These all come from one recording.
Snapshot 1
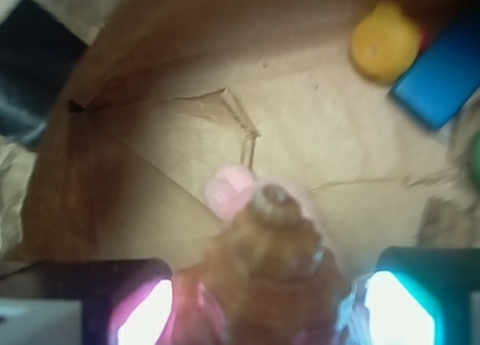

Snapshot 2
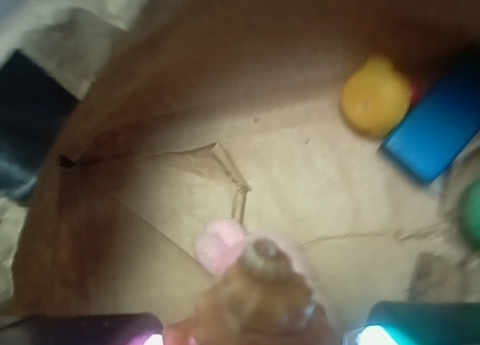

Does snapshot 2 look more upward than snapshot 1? yes
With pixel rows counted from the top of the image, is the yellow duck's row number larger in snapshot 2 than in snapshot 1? yes
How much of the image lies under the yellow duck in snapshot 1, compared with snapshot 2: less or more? more
